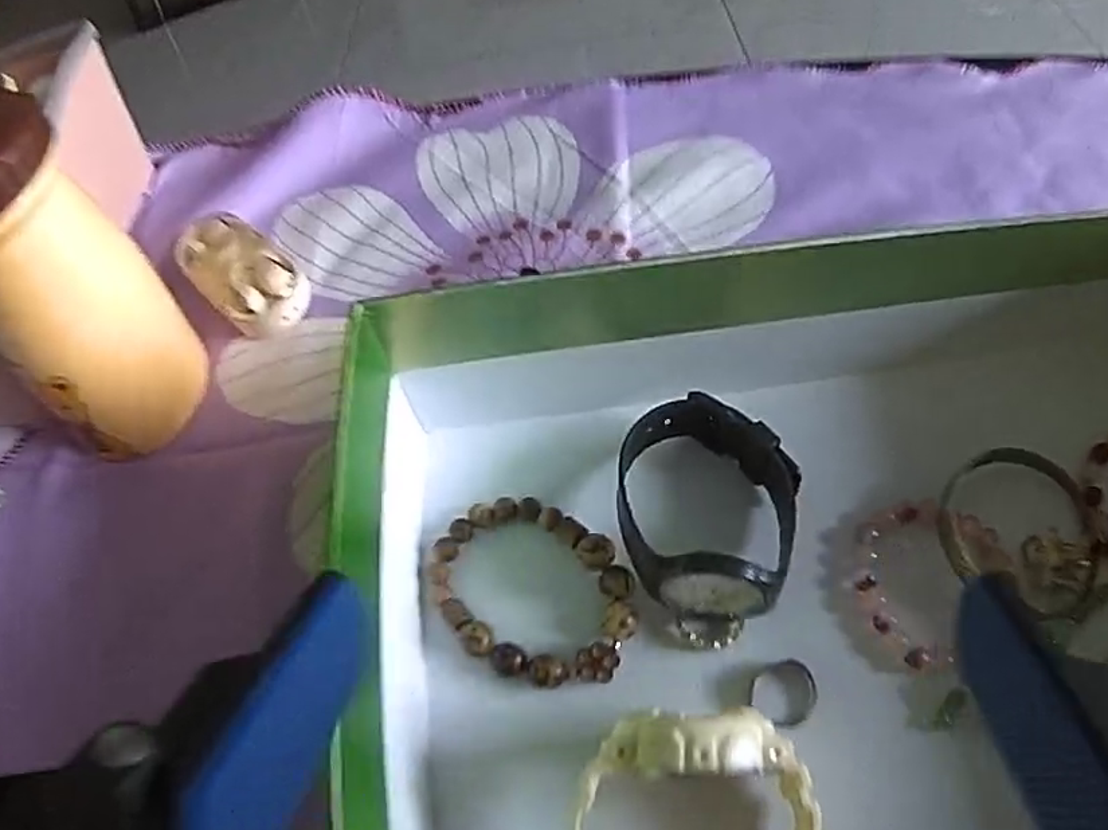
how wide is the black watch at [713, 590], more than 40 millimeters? Yes.
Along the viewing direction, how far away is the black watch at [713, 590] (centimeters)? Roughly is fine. Roughly 23 centimeters.
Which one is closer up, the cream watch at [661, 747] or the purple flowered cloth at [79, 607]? The cream watch.
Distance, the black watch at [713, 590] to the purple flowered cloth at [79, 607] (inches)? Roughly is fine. Roughly 9 inches.
